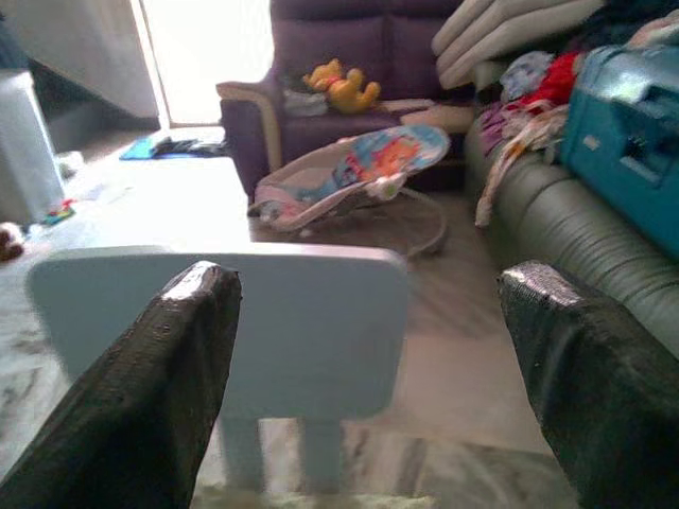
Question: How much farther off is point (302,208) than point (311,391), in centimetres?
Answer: Point (302,208) sits 91.2 cm further back.

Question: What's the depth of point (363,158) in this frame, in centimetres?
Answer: Its depth is about 143.9 cm.

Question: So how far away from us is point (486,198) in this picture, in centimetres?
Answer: It's about 112.3 cm away.

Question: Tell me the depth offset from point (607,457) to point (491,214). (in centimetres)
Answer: About 106.8 cm.

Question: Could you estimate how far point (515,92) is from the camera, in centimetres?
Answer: Maybe 119.7 cm.

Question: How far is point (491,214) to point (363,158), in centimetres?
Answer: Best guess: 49.3 cm.

